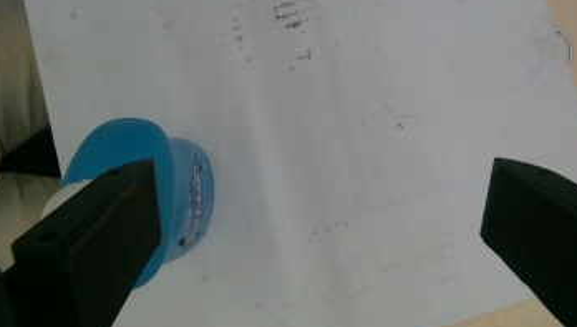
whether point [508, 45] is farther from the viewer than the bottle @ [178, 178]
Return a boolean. True
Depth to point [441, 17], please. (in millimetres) 355
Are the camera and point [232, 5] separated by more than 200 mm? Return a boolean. True
